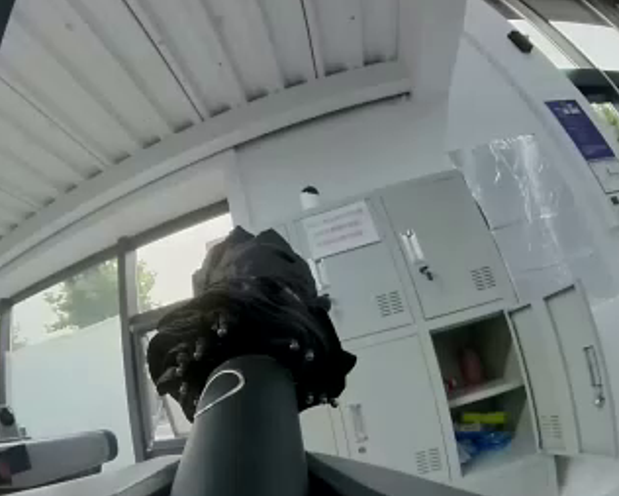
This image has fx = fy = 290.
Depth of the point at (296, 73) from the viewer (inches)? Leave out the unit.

67.1

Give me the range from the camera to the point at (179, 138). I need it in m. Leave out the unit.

1.736

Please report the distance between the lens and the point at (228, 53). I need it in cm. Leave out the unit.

146.2

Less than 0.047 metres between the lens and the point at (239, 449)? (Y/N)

N

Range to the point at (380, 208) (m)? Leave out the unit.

0.983

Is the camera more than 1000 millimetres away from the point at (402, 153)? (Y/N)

Y

